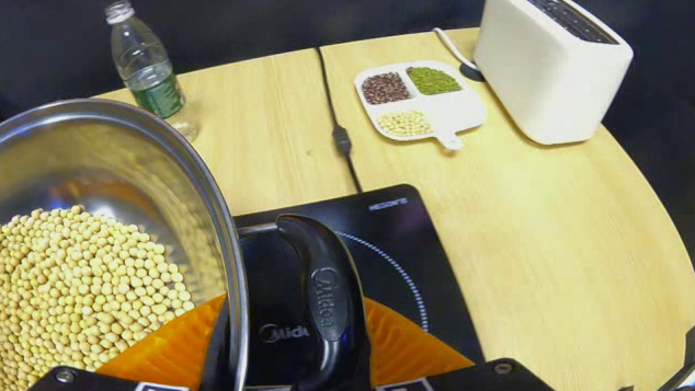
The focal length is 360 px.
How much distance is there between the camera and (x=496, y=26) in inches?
13.06

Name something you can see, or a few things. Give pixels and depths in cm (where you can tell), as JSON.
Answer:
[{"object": "black glass induction cooktop", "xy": [385, 245]}, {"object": "light wooden table", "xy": [560, 256], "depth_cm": 26.7}]

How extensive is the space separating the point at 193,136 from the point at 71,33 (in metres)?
0.303

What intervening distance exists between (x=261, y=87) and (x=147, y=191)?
0.882 ft

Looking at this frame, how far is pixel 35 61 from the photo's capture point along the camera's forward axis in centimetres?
35.3

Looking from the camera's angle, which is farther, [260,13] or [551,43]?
[260,13]

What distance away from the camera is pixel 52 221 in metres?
0.179

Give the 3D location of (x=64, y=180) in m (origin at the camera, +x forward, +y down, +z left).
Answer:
(0.180, -0.004, 0.189)

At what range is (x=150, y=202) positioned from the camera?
0.182 meters

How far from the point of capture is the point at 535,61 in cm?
28.8

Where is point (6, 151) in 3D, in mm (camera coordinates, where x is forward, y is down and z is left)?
(148, -22, 224)

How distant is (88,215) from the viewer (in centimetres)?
18.8

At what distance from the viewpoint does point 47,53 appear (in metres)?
0.352

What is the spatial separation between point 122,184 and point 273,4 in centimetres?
39.0

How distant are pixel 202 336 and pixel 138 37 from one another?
29.3 centimetres

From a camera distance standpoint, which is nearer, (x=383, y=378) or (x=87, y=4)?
(x=383, y=378)

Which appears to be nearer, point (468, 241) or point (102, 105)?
point (102, 105)

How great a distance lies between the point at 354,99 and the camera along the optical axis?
1.256ft
